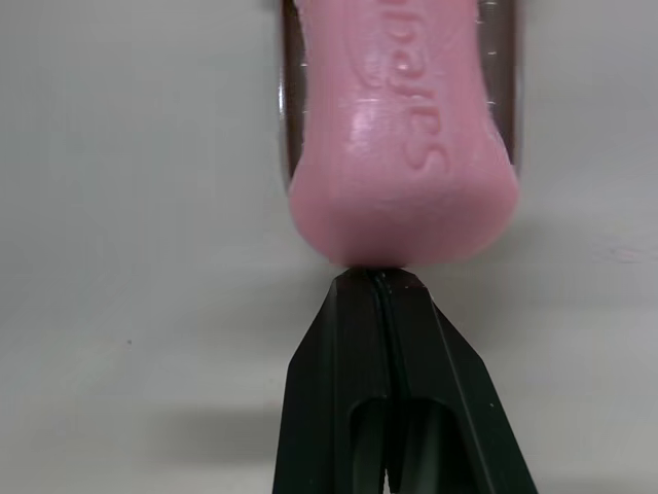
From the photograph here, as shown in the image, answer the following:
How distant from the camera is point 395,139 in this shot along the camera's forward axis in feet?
0.229

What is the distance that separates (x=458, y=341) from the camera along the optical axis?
67 mm

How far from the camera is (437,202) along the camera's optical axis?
0.073 metres

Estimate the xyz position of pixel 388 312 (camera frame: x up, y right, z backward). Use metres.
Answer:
(-0.011, 0.010, -0.070)

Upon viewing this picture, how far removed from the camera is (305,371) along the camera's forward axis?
0.063 metres

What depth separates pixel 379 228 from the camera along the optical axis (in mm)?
75

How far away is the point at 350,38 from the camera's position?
0.233 ft

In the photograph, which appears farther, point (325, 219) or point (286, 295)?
point (286, 295)

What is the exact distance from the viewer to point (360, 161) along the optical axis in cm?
7.0

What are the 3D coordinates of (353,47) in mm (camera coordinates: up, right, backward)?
(36, 4, -71)

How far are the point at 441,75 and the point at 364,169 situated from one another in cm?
2.2

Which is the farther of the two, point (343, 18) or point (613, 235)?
point (613, 235)

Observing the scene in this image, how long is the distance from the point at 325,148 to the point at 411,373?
4.1cm

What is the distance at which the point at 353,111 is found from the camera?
7.1cm

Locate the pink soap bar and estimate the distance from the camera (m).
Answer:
(395, 124), 0.070 m

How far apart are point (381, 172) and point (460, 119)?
0.056ft
